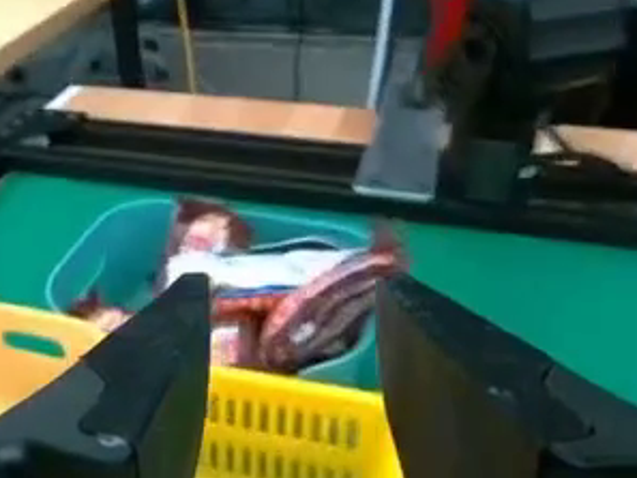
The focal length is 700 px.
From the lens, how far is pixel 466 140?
45.2 centimetres

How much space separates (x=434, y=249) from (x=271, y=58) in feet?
8.758

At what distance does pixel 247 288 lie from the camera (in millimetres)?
329

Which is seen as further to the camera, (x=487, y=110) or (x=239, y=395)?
(x=487, y=110)

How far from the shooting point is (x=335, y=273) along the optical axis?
311 millimetres

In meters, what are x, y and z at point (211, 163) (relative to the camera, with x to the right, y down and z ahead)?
(-0.083, -0.057, 0.523)

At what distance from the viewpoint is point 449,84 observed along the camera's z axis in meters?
0.449

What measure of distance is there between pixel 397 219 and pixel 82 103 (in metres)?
0.331

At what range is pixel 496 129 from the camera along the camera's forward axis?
0.449 metres

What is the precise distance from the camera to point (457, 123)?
45.5 centimetres

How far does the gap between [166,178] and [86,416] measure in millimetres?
452

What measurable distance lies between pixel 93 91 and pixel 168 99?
3.40 inches

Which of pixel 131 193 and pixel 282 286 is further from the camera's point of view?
pixel 131 193

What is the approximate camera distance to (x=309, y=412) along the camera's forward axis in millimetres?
283

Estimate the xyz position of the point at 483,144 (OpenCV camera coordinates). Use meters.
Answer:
(0.100, -0.059, 0.447)

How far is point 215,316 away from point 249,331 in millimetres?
19

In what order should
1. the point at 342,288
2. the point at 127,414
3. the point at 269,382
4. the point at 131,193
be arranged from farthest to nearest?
1. the point at 131,193
2. the point at 342,288
3. the point at 269,382
4. the point at 127,414

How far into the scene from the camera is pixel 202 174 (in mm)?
502

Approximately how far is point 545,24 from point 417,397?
1.122 feet

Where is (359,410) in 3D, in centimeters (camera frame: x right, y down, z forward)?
(1.4, 6.6, 27.7)

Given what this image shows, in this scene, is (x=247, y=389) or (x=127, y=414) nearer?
(x=127, y=414)

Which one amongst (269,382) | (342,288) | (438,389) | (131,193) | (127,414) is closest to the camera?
(127,414)

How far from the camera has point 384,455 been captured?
0.852ft
